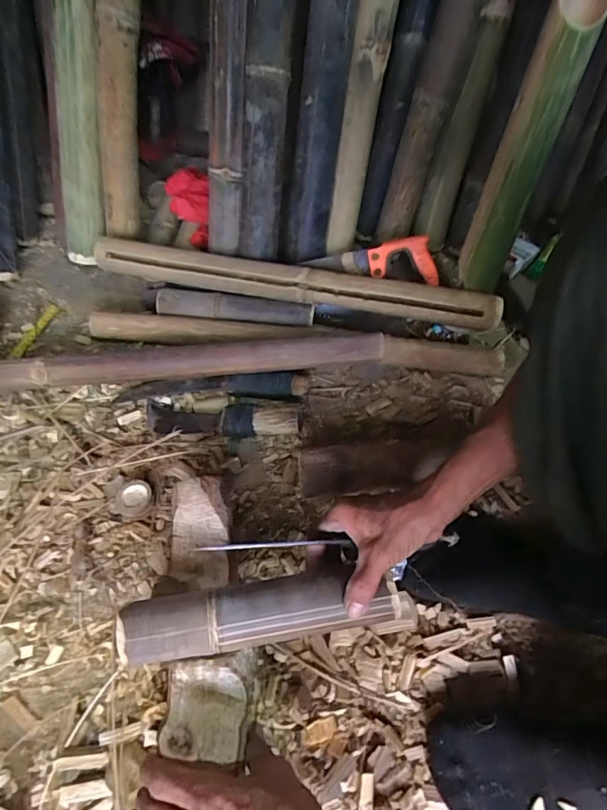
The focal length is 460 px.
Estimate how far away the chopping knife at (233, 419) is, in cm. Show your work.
Opposite edges: (147, 421), (300, 421)
Physical size parallel to the image plane ≈ 22.0 cm
Size in the image = 300 − 147 = 153 px
Distance = focal length × physical size / size in the image = 460 × 22.0 / 153 = 66.1 cm
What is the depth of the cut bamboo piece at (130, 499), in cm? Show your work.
Opposite edges: (113, 499), (152, 499)
Physical size parallel to the image plane ≈ 5.1 cm
Size in the image = 152 − 113 = 39 px
Distance = focal length × physical size / size in the image = 460 × 5.1 / 39 = 60.2 cm
